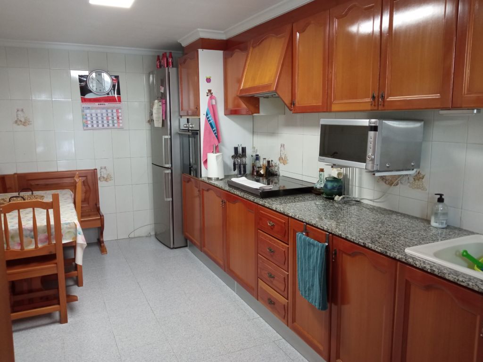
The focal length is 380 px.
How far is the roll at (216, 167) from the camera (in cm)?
351.5
